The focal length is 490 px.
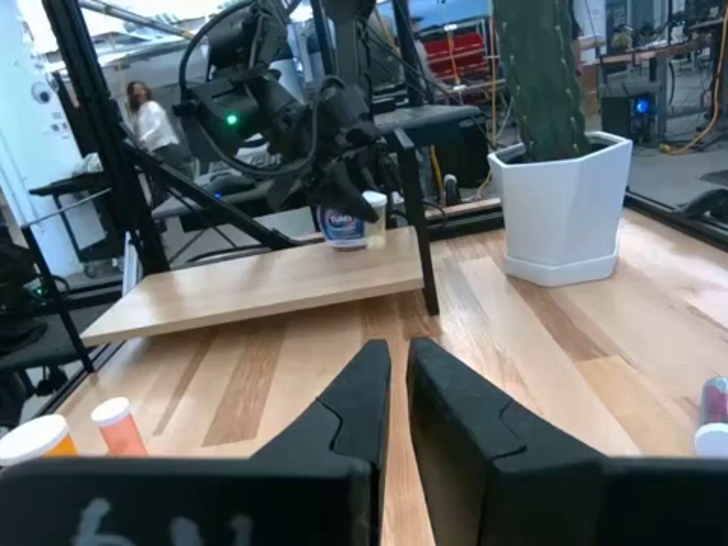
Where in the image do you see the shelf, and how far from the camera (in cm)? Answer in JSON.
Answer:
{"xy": [270, 288], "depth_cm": 60.4}

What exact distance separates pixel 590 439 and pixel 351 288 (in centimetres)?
29.3

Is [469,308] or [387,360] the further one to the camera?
[469,308]

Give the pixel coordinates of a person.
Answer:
(146, 112)

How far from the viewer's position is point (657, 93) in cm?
418.5

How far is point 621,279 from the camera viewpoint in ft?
1.807

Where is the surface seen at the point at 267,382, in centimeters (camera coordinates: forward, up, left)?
(49.8, -11.3, 9.9)

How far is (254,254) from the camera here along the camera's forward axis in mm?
801

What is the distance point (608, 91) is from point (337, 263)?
4.460m

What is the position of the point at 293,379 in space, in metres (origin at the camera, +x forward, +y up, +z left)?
(0.493, -0.108, 0.072)

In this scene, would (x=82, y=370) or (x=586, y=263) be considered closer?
(x=586, y=263)

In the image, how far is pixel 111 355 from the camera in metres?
0.637

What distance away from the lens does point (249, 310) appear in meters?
0.567

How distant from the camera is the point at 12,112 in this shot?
325.6cm

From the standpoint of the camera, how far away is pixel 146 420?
0.476 metres

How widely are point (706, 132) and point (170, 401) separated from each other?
5.013 metres

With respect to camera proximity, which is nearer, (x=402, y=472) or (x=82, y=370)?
(x=402, y=472)

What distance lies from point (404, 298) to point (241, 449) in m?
0.284

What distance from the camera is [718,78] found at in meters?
4.014
